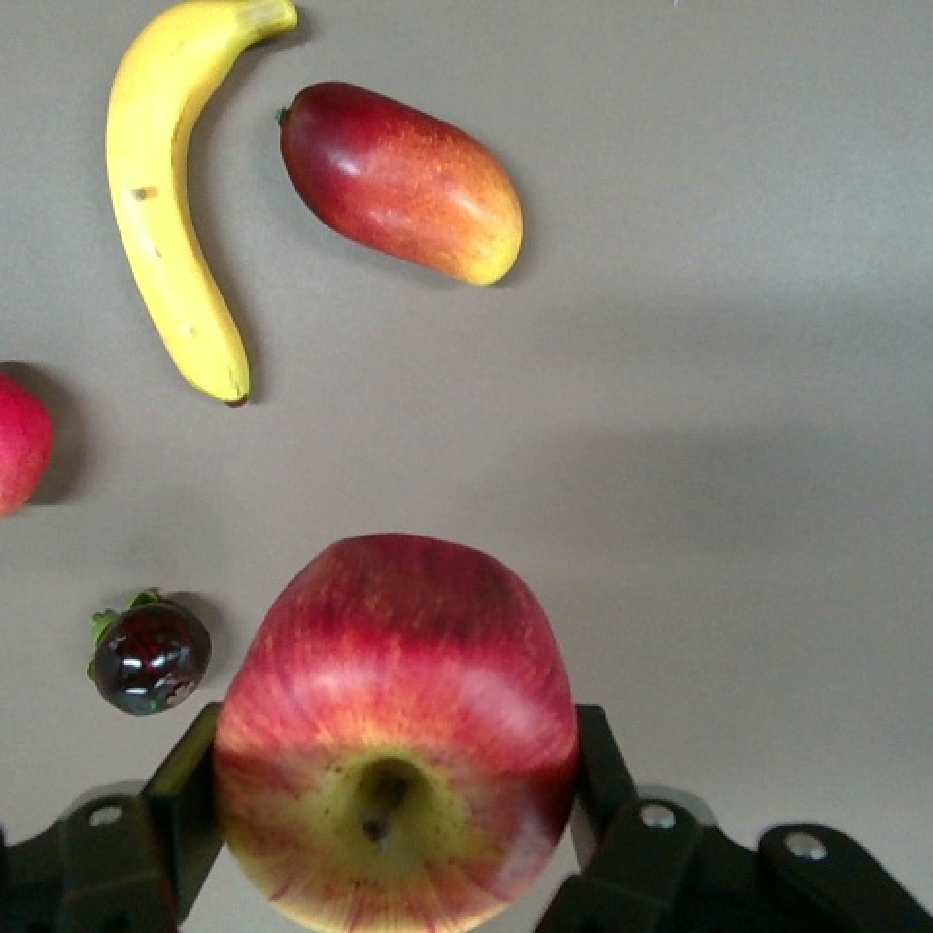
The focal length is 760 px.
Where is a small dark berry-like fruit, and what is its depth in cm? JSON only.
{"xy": [152, 656], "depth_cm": 39.4}
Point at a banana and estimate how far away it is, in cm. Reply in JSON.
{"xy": [181, 57], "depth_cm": 33.8}
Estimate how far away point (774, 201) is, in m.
0.38
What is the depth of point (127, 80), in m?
0.34
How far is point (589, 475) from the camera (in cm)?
41.3
